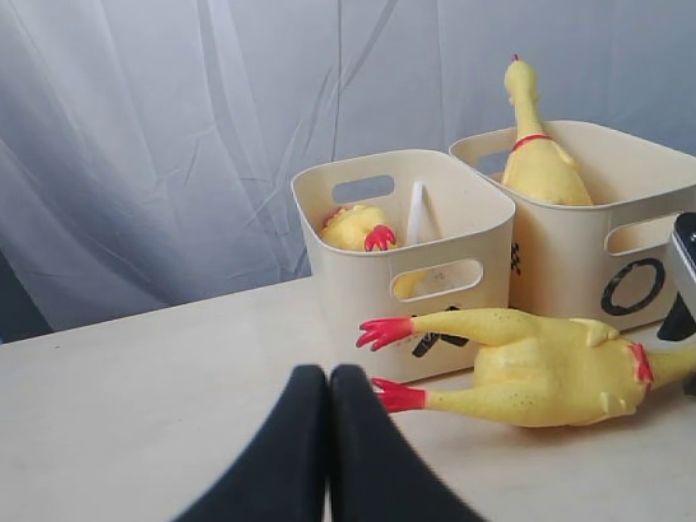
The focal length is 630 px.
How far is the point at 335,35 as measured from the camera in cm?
79.8

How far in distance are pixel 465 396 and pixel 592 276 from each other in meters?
0.18

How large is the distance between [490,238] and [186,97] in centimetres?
47.5

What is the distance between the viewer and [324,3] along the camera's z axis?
0.78 metres

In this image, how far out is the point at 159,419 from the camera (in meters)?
0.57

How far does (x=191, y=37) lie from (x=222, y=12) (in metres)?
0.05

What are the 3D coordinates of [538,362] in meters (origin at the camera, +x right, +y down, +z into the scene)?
(0.143, 0.076, 0.484)

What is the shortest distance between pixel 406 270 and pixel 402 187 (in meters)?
0.26

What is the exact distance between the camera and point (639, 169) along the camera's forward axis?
67.3 centimetres

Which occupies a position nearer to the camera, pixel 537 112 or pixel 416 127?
pixel 537 112

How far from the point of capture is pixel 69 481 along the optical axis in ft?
1.68

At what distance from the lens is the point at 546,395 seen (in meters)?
0.47

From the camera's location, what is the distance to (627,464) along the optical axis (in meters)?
0.47

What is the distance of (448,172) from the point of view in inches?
27.19

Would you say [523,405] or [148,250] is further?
[148,250]

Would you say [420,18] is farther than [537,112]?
Yes

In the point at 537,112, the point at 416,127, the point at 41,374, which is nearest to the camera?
the point at 41,374

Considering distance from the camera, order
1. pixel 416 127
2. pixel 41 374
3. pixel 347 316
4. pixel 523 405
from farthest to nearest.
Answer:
1. pixel 416 127
2. pixel 41 374
3. pixel 347 316
4. pixel 523 405

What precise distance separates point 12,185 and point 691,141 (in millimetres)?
1024

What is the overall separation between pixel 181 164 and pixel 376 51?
0.996ft

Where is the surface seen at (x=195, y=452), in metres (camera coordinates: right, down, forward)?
(-0.127, 0.160, 0.527)

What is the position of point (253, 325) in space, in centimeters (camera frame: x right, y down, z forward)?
(-10.6, 7.2, 69.8)

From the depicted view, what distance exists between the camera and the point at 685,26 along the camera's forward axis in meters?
0.91
